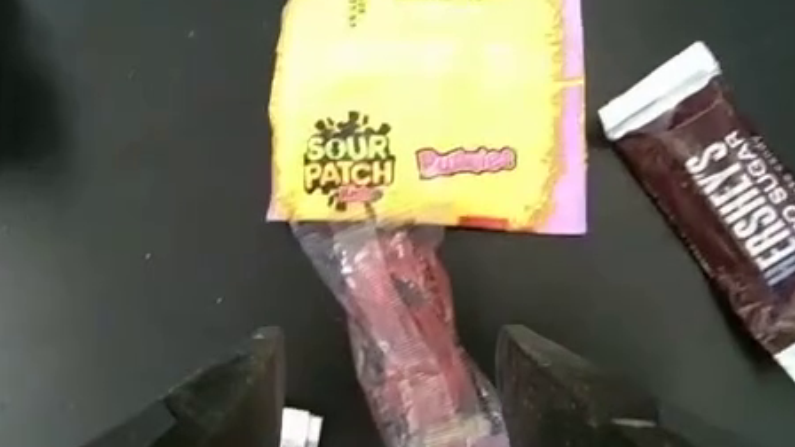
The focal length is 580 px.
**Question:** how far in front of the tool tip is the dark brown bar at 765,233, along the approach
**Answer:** Roughly 2.6 centimetres ahead of the tips.

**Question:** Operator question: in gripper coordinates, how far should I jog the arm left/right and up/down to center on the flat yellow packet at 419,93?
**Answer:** Move 0.9 centimetres to the right and 4.4 centimetres up.

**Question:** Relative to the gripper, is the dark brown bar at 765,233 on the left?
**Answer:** no

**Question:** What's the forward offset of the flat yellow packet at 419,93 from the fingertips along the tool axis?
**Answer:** The flat yellow packet at 419,93: 4.8 centimetres.

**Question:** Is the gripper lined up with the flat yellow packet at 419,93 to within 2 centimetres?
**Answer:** no

